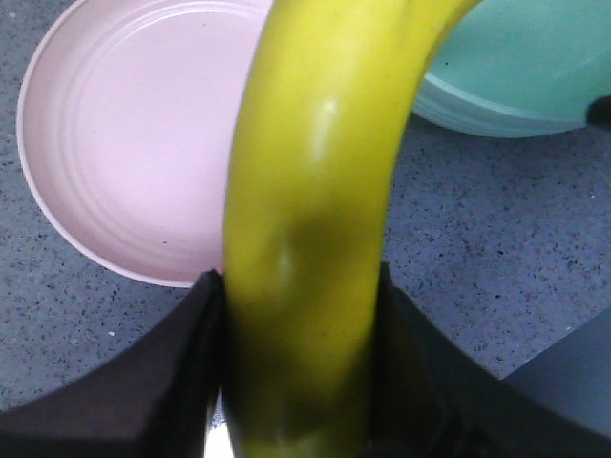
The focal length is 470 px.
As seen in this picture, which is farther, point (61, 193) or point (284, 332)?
point (61, 193)

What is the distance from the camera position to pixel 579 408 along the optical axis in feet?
0.866

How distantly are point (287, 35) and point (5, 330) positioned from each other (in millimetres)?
247

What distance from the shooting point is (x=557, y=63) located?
281mm

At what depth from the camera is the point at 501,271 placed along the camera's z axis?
0.917 feet

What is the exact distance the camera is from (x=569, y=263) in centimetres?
28.3

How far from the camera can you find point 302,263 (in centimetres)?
9.9

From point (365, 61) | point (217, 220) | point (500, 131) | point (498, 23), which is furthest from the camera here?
point (498, 23)

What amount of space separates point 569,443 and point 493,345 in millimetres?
224

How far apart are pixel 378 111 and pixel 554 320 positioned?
0.767 feet

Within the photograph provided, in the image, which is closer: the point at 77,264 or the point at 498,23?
the point at 77,264

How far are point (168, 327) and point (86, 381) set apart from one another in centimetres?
2.0

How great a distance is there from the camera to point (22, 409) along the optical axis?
0.064m

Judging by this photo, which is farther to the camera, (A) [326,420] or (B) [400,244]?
(B) [400,244]

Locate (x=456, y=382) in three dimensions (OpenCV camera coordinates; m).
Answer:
(0.025, 0.029, 0.078)

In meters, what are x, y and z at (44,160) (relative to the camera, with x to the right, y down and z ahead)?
(-0.145, -0.026, 0.260)

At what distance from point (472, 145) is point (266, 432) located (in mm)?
239

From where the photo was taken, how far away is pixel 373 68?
97 millimetres

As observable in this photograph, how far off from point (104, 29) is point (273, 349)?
0.258m

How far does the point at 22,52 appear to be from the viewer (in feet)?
0.968

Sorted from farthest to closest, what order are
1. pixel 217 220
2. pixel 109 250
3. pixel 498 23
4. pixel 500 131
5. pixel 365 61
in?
pixel 498 23 → pixel 217 220 → pixel 109 250 → pixel 500 131 → pixel 365 61

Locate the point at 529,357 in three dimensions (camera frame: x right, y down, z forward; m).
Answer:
(0.127, 0.085, 0.269)

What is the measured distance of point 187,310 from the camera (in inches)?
3.84
